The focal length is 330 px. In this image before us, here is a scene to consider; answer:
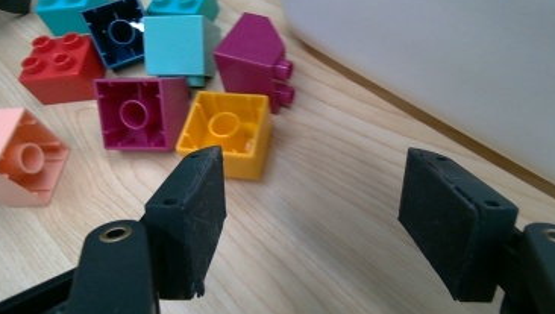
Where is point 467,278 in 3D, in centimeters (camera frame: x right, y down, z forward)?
(4.0, 2.6, 6.8)

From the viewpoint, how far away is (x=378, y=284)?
119mm

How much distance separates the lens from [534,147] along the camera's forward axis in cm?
11.7

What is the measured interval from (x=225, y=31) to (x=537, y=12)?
0.162 metres

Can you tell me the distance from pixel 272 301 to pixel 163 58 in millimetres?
126

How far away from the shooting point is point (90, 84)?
17.9 centimetres

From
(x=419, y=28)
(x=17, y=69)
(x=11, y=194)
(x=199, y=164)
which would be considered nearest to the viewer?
(x=199, y=164)

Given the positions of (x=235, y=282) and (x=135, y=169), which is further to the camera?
(x=135, y=169)

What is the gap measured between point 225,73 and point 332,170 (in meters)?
0.067

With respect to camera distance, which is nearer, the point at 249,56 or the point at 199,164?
the point at 199,164

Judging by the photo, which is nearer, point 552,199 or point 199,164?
point 199,164

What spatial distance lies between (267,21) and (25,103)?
0.477 feet

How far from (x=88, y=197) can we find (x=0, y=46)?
0.149 meters

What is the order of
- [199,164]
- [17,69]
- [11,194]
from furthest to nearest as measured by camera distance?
[17,69], [11,194], [199,164]

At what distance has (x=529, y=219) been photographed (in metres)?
0.125

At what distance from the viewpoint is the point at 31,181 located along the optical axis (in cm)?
14.8

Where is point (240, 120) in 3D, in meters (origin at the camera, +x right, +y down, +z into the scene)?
(-0.016, -0.016, 0.143)

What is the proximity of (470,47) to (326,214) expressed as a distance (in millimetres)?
79

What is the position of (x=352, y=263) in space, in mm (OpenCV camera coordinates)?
(28, 40, 123)

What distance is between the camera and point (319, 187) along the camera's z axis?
0.465ft

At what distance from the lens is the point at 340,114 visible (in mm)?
162

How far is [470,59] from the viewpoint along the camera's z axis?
0.365 feet

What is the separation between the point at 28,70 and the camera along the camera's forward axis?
0.169 meters
